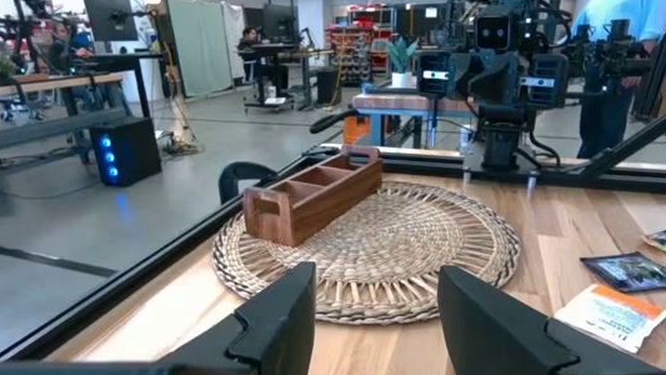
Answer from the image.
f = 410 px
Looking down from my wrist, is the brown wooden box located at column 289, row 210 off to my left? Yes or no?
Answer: Yes
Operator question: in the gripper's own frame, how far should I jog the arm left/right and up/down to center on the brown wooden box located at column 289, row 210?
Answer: Left: 8.0 cm / down: 10.0 cm
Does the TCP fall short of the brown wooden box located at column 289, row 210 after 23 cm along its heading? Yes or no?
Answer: Yes
